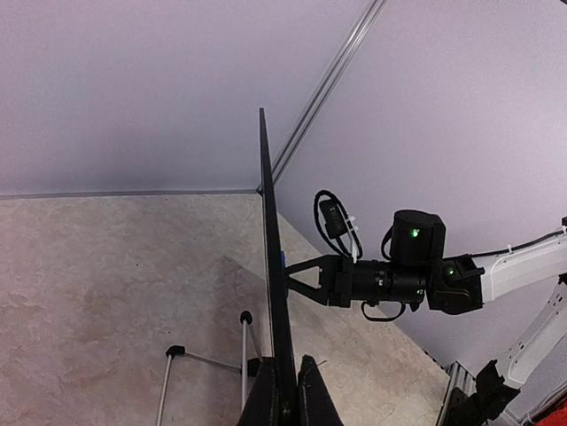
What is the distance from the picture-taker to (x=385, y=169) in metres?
0.748

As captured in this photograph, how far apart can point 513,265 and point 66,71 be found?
0.698 meters

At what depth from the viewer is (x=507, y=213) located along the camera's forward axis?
57.8cm

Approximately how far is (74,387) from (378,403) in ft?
1.471

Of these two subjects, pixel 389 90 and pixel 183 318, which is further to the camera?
pixel 389 90

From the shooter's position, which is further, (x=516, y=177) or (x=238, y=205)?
(x=238, y=205)

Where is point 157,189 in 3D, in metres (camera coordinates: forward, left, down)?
(0.655, 0.282, -0.053)

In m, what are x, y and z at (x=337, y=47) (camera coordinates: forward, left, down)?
(0.760, -0.146, -0.450)

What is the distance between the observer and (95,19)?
34.0 cm

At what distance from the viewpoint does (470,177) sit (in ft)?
2.047

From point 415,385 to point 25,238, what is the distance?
0.726m

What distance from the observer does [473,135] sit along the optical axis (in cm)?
61.1

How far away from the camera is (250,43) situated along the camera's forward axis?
0.573m

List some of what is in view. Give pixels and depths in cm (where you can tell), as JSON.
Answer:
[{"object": "stand", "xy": [208, 359], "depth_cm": 36.8}, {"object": "board", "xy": [270, 266]}]

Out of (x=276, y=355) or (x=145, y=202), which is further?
(x=145, y=202)

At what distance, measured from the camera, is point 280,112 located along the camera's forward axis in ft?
2.574

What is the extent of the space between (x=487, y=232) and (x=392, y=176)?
272 mm

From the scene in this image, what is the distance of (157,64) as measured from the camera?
1.540ft
